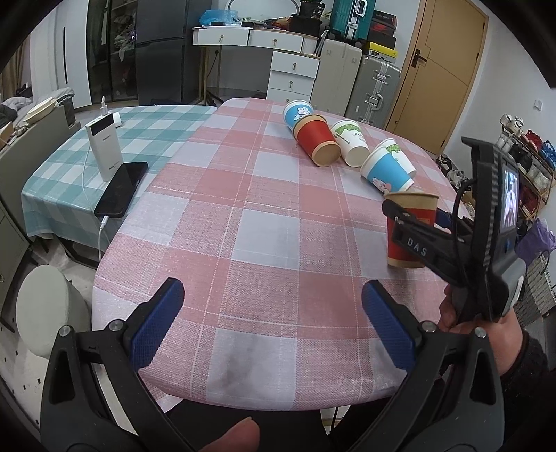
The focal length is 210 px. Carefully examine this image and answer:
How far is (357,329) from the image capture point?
0.198 m

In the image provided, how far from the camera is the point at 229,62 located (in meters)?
1.991

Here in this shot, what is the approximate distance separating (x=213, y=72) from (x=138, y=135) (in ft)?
7.041

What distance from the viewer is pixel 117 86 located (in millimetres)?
2090

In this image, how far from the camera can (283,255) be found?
25.3cm

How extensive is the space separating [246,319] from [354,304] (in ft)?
0.401

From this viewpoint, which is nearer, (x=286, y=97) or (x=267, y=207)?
(x=267, y=207)

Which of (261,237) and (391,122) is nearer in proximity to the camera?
(261,237)

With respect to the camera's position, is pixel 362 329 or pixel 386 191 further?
pixel 386 191

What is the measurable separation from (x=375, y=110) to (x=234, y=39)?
1457 millimetres

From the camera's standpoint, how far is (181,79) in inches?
69.50

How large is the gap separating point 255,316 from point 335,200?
22.6cm

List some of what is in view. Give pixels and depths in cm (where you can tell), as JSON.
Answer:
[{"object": "round stool", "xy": [45, 313]}, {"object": "green checked cloth", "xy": [62, 167]}, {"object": "black phone", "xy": [121, 188], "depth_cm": 39.8}, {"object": "white power bank", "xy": [104, 146], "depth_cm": 37.2}]

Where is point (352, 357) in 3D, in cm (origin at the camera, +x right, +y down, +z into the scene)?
(8.2, 14.1, 17.5)

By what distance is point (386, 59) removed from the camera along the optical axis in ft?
4.580

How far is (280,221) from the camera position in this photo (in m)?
0.289

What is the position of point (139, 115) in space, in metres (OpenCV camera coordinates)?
(-0.572, -0.449, 0.708)

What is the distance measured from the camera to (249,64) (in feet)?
6.520
